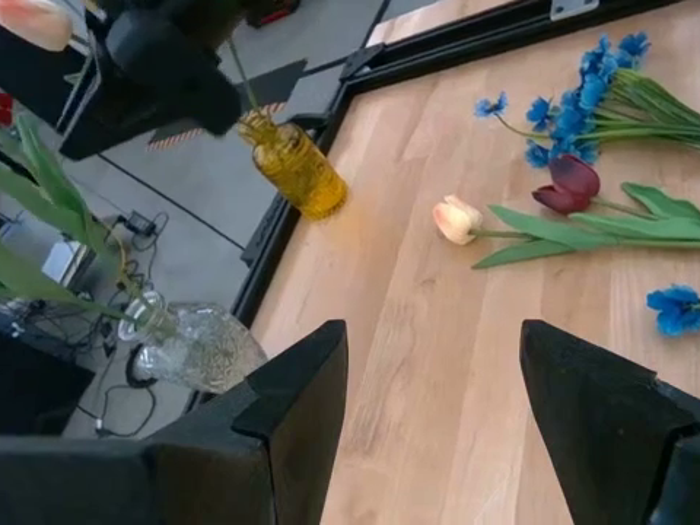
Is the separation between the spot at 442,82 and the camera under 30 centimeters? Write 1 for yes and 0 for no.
0
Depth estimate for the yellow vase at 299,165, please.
The yellow vase at 299,165 sits about 50.6 centimeters away.
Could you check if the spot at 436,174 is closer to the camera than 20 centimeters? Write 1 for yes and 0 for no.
0
